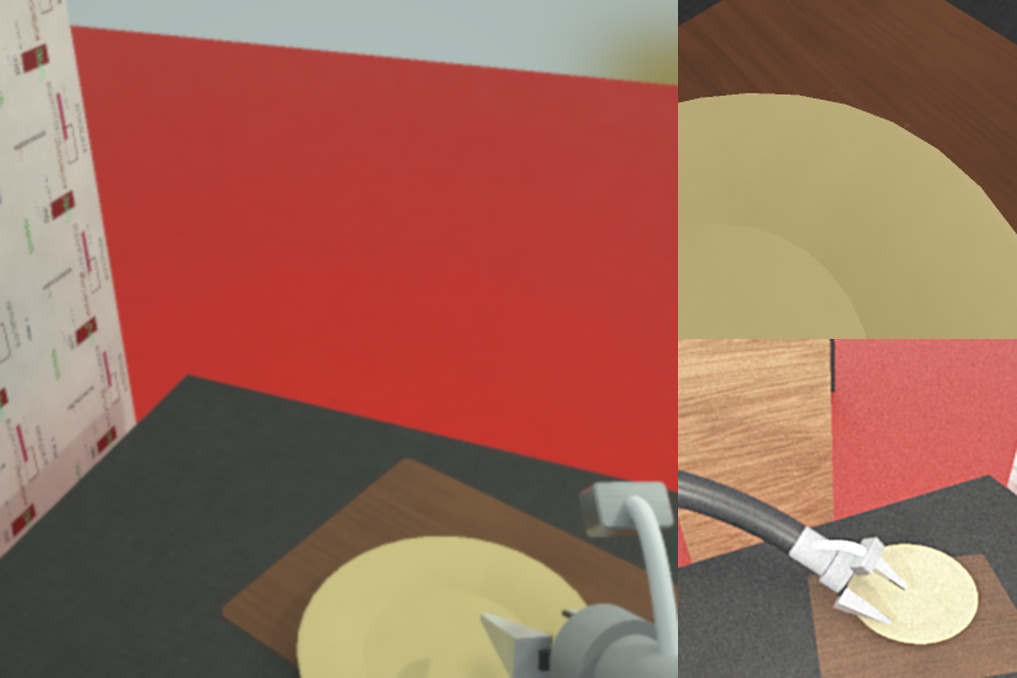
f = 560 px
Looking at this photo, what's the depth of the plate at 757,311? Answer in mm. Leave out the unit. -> 180
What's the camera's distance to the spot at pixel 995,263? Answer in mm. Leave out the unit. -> 155
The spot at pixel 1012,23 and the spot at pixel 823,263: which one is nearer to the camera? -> spot at pixel 823,263
